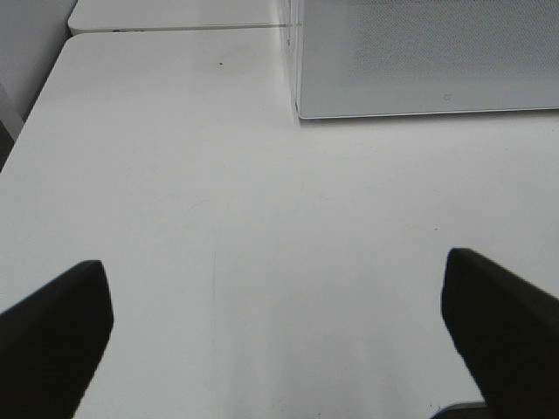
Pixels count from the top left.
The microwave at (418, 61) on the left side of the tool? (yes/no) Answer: no
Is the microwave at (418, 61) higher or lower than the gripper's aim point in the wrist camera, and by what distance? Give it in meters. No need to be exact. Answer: Estimate: 0.03 m up.
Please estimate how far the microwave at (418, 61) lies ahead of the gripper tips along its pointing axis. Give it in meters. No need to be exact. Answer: Around 0.41 m forward.
